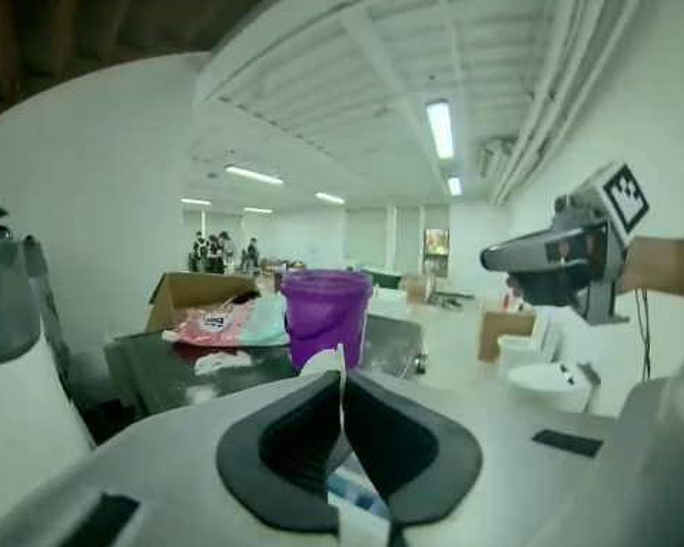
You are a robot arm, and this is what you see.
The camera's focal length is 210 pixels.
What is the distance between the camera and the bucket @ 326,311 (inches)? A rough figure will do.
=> Approximately 13 in.
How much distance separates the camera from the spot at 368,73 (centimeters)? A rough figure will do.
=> 149 cm.
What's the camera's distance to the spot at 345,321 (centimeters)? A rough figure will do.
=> I'd say 34 cm.
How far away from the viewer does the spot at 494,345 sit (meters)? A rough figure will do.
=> About 2.25 m.
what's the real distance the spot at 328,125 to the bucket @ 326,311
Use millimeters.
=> Close to 2892 mm.
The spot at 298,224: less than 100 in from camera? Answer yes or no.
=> no
